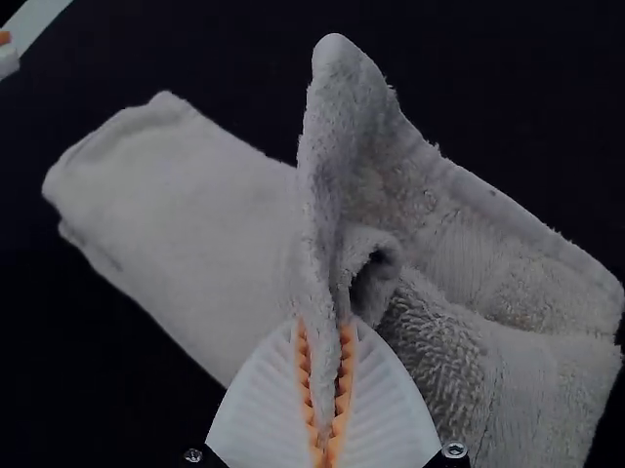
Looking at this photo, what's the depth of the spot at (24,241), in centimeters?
32.7 cm
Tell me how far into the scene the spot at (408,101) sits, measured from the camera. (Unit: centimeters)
27.2 cm
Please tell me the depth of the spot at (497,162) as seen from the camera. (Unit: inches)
9.4 in
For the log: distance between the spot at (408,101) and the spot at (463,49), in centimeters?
5.3 cm
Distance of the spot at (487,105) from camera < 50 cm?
Yep
